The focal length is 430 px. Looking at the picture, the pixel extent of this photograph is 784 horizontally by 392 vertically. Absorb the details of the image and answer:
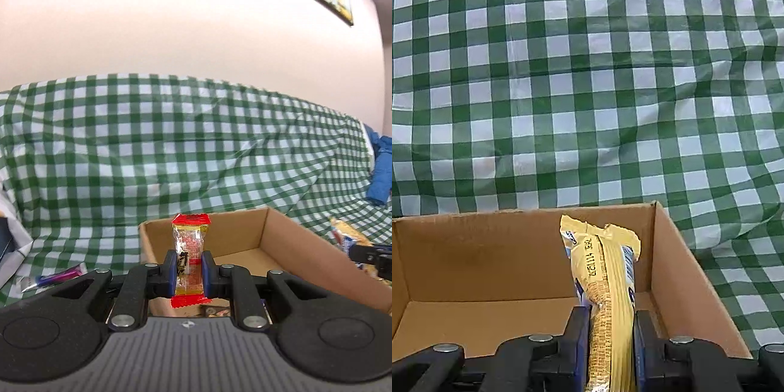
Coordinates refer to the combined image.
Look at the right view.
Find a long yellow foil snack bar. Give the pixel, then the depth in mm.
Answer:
(608,292), 144 mm

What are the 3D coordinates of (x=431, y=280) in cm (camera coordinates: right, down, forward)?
(-17.0, 8.9, 44.1)

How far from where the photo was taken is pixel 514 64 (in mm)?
631

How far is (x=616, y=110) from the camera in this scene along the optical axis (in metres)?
0.639

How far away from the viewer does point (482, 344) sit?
389 mm

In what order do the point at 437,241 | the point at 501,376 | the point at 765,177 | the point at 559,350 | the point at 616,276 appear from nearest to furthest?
1. the point at 501,376
2. the point at 559,350
3. the point at 616,276
4. the point at 437,241
5. the point at 765,177

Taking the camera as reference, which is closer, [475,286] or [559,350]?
[559,350]

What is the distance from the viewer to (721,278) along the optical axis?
52.4 centimetres

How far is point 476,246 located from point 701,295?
9.27 inches

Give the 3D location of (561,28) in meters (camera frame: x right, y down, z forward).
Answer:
(-0.041, -0.254, 0.623)

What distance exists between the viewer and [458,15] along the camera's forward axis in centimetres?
61.9

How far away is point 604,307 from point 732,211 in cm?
44.1

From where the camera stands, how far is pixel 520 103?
637 millimetres

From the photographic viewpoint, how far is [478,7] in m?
0.618

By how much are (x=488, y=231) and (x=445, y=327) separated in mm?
108

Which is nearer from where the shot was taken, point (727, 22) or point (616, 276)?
point (616, 276)

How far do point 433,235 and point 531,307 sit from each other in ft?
0.415

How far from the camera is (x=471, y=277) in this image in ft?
1.446
